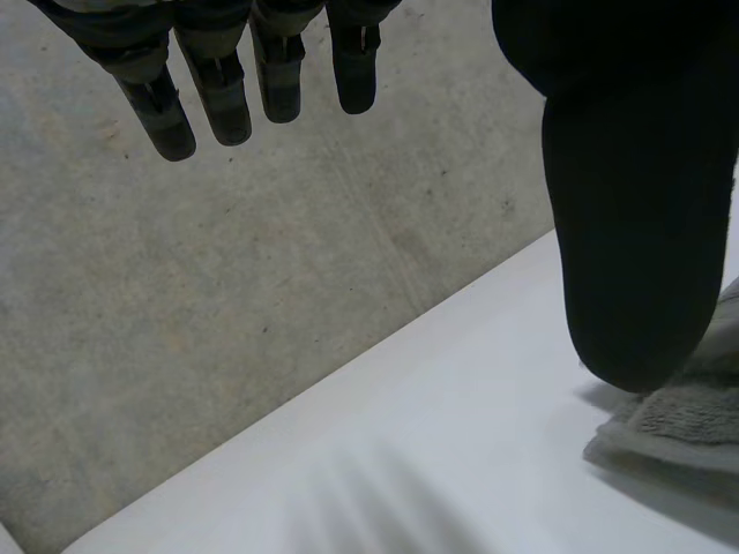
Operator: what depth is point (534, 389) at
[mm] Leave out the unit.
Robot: 348
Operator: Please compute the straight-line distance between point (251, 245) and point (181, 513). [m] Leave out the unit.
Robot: 0.321
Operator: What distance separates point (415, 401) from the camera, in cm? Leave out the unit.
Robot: 43.0
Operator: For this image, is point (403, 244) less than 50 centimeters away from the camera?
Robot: no
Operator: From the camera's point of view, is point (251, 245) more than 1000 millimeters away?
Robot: no
